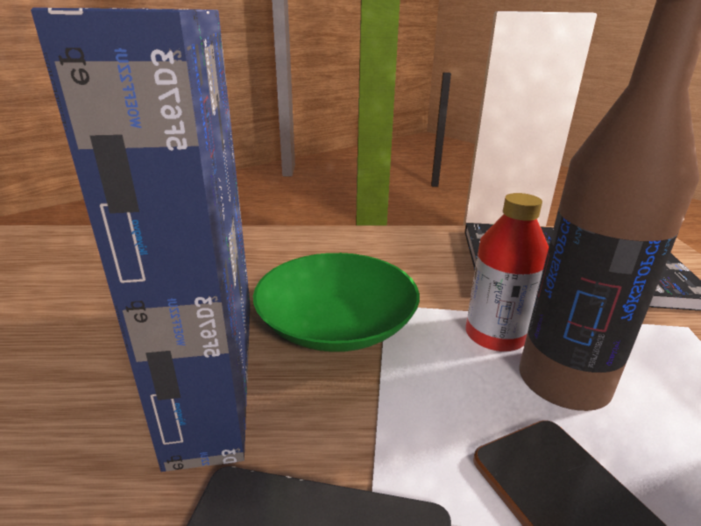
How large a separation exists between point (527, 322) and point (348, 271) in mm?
193

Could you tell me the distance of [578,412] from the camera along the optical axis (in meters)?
0.36

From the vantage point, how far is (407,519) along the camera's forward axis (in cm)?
27.5

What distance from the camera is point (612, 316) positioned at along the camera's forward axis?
1.047 feet

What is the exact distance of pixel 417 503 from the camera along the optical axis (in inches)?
11.19

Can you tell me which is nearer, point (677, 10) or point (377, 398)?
point (677, 10)

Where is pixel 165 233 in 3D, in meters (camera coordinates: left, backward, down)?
(0.094, -0.232, -0.015)

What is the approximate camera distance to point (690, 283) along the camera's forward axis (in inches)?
20.21

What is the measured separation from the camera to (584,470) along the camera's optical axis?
0.31 m

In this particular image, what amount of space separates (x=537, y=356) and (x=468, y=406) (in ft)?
0.23

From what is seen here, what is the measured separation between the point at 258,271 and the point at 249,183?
2.41m

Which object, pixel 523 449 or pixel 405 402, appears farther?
pixel 405 402

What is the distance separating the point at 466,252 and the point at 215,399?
1.347ft

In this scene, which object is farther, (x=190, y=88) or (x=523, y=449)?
(x=523, y=449)

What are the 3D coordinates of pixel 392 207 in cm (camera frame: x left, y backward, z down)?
(-23.1, -254.5, -30.9)

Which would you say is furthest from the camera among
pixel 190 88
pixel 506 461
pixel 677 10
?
pixel 506 461

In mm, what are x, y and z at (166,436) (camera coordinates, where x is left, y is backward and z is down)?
(119, -297, 112)

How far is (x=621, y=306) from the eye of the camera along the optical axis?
0.32m

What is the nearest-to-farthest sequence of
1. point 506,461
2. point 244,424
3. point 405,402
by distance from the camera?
point 506,461 → point 244,424 → point 405,402

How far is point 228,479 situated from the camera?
29.6cm

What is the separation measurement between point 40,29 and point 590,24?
1.80 m

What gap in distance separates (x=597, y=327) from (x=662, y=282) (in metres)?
0.26

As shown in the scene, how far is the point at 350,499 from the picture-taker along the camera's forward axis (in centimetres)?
28.6
